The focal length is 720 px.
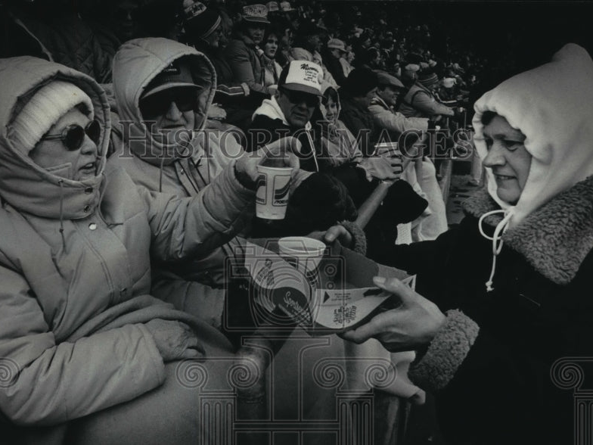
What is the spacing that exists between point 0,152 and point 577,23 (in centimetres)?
288

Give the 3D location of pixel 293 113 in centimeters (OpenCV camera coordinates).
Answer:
(-1, -58, 387)

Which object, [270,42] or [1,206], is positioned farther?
[270,42]

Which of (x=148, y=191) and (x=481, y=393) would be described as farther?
(x=148, y=191)

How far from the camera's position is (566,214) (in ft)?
9.27

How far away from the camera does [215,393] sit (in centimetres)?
344

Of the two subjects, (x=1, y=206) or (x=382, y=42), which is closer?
(x=1, y=206)

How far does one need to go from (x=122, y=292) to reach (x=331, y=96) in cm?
159

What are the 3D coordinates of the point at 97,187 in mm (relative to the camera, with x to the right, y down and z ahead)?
(-869, -153, 3116)

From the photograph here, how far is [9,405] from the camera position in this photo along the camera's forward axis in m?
2.97

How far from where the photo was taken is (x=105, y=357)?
3043 millimetres

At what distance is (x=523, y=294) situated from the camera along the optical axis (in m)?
2.95

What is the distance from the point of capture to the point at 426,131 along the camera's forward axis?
13.2 feet

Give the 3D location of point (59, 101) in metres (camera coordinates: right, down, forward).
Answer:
(-1.00, -0.51, 3.00)

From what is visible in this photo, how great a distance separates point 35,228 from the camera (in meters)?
3.01

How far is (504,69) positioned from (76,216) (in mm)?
2065

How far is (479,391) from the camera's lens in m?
2.83

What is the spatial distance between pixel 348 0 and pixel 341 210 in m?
1.12

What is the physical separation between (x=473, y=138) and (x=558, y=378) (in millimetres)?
1264

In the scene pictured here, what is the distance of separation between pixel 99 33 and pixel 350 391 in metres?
2.19

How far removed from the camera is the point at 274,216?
10.7 feet
